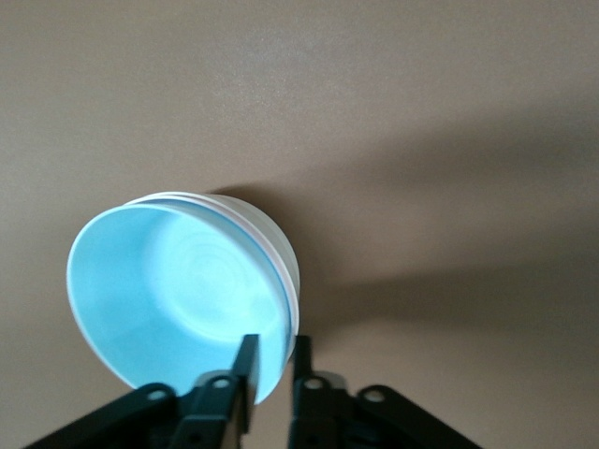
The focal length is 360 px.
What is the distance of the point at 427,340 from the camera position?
0.694 feet

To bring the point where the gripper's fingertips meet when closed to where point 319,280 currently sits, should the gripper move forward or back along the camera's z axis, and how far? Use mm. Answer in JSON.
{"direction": "forward", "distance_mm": 54}

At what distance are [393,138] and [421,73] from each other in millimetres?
33

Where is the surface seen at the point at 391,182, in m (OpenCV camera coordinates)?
(0.048, -0.023, 0.193)

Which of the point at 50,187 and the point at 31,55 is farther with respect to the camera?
the point at 50,187

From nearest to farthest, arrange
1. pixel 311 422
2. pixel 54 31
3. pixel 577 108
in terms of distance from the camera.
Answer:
pixel 311 422, pixel 577 108, pixel 54 31

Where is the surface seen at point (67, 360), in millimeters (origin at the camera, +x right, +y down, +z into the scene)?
(-189, 109, 290)

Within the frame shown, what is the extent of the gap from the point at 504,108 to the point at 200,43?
0.161m

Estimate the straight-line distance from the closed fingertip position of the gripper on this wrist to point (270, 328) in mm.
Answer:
50

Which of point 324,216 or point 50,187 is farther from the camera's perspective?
point 50,187

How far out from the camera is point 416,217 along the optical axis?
7.66 inches

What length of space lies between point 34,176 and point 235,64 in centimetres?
17.0

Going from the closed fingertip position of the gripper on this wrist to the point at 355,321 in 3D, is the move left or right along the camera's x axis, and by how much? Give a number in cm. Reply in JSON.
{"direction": "right", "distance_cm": 4.3}

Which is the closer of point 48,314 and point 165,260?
point 165,260

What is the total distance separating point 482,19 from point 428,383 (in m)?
0.198

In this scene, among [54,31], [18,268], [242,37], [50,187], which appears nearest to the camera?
[242,37]

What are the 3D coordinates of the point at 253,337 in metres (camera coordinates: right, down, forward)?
(-0.021, 0.048, 0.155)

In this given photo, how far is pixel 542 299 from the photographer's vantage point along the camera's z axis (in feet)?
0.621

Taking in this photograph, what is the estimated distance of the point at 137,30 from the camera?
0.675 feet

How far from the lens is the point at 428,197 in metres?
0.190

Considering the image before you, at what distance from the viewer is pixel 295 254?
0.712 ft

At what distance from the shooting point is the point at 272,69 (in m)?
0.193

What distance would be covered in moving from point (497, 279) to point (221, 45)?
19.5cm

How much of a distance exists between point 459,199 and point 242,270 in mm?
125

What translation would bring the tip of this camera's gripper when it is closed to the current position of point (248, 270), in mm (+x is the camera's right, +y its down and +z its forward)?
(-20, -34, 48)

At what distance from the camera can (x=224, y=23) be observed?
19.3 centimetres

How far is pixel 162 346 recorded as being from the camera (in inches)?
8.46
